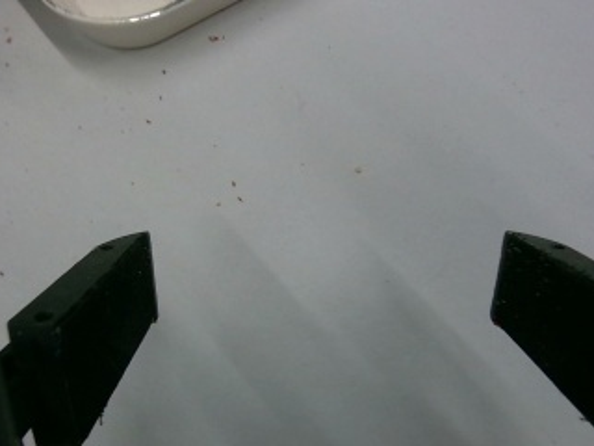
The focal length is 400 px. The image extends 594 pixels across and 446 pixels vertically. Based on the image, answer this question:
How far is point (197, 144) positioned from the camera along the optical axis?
5.59 inches

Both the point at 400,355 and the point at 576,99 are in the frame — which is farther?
the point at 576,99

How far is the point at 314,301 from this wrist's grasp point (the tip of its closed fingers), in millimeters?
22

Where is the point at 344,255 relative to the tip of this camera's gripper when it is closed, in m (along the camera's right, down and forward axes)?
(0.009, 0.004, 0.019)

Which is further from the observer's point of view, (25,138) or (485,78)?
(485,78)

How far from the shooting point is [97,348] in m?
0.07

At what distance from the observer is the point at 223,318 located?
4.74 inches

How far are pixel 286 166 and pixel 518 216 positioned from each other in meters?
0.08

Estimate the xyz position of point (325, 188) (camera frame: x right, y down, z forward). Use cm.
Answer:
(1.0, -1.2, 14.0)

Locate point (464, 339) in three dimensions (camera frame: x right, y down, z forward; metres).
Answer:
(0.052, 0.036, 0.126)

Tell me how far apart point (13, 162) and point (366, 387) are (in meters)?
0.13

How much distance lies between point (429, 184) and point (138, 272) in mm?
104

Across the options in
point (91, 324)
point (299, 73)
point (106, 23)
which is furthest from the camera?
point (299, 73)

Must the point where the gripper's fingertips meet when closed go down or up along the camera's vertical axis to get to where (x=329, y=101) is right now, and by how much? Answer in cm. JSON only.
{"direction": "up", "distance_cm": 5.3}

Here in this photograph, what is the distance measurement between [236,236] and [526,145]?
0.380 ft

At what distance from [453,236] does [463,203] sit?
0.046 feet

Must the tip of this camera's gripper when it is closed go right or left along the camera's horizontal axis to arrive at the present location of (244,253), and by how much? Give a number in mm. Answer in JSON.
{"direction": "left", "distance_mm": 23}

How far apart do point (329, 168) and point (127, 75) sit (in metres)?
0.08

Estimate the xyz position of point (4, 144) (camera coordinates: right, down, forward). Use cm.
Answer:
(-10.0, -2.7, 13.4)

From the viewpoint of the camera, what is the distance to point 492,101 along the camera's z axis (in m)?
0.16

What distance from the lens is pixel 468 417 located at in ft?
0.39

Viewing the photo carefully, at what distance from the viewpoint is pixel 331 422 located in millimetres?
113

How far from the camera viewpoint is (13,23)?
0.15m

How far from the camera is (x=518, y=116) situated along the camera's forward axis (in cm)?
16.1

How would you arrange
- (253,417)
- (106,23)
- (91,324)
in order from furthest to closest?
(106,23)
(253,417)
(91,324)

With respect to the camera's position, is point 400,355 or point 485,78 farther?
point 485,78

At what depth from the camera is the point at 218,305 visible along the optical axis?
0.399 feet
